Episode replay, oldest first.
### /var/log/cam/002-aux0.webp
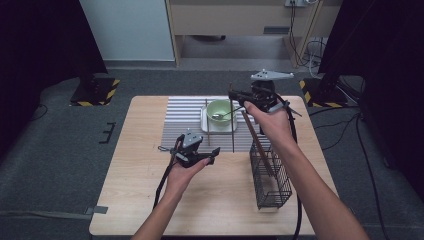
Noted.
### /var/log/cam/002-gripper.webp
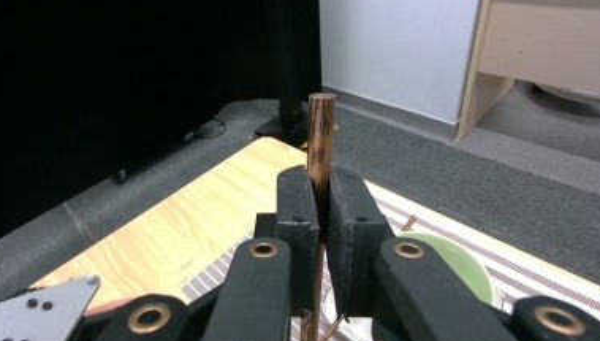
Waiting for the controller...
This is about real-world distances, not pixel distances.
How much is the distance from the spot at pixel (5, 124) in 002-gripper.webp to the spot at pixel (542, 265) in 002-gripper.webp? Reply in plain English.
Straight-line distance, the spot at pixel (5, 124) in 002-gripper.webp to the spot at pixel (542, 265) in 002-gripper.webp: 1.48 meters.
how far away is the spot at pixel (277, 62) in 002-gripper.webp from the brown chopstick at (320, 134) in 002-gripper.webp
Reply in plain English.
The straight-line distance between the brown chopstick at (320, 134) in 002-gripper.webp and the spot at pixel (277, 62) in 002-gripper.webp is 1.50 meters.
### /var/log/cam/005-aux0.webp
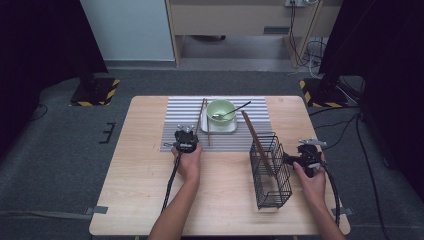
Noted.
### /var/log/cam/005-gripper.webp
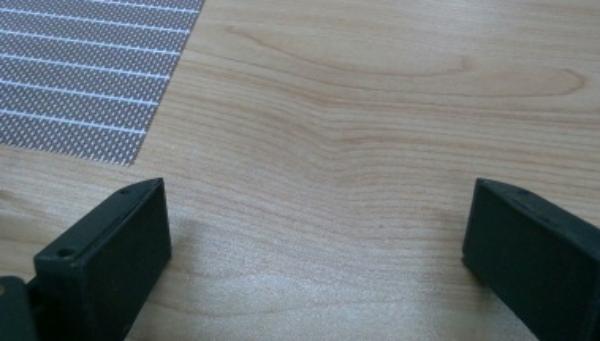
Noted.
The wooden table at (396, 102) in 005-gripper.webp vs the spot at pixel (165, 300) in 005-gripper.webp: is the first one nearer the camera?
No.
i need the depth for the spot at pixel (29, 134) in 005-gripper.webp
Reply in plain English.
The range from the camera to the spot at pixel (29, 134) in 005-gripper.webp is 0.12 meters.
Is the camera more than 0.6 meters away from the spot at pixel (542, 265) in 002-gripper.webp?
No.
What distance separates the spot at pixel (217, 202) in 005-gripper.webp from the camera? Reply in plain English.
Looking through the camera, the spot at pixel (217, 202) in 005-gripper.webp is about 0.11 meters away.
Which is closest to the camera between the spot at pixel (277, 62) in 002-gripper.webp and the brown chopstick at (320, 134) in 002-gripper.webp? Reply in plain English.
Comparing how far the spot at pixel (277, 62) in 002-gripper.webp and the brown chopstick at (320, 134) in 002-gripper.webp are from the camera, the nearer is the brown chopstick at (320, 134) in 002-gripper.webp.
